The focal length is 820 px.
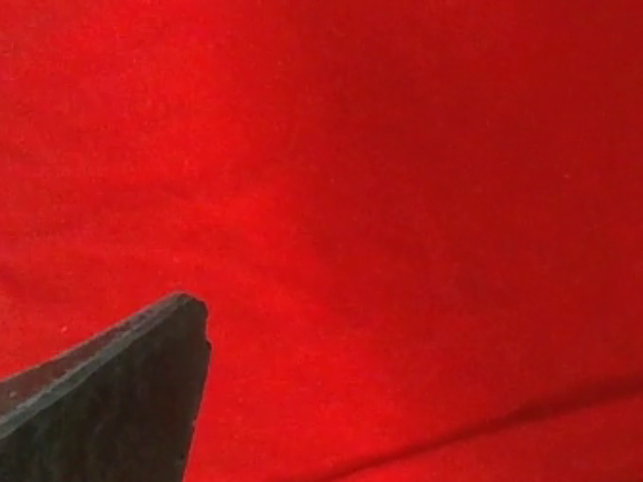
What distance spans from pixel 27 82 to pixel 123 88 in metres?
0.043

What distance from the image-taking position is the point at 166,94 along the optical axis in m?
0.265

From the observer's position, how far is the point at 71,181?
0.299m

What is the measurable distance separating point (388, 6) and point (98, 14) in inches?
4.09

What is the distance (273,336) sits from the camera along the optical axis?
0.269 meters

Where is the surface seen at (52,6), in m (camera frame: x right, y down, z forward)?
(-0.086, -0.077, 0.281)

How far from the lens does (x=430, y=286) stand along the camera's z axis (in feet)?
0.764

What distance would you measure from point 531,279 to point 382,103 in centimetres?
6.3

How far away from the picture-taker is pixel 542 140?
0.667ft

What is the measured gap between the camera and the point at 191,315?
0.144 meters

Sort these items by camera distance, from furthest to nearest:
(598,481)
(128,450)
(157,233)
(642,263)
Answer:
1. (157,233)
2. (598,481)
3. (642,263)
4. (128,450)

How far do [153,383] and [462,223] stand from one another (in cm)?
11.7

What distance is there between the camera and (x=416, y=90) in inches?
8.59

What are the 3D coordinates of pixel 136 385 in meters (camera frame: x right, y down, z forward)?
(-0.025, 0.020, 0.120)

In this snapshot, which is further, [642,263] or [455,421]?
[455,421]

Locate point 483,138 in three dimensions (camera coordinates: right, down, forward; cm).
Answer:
(4.3, -2.7, 21.2)

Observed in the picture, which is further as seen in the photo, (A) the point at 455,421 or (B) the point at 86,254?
(B) the point at 86,254

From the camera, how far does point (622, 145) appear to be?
0.192 meters

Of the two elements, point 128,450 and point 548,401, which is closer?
point 128,450

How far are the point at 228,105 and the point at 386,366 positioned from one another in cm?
9.2

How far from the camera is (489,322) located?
0.742 ft

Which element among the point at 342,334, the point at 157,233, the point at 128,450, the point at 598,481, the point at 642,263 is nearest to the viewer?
the point at 128,450
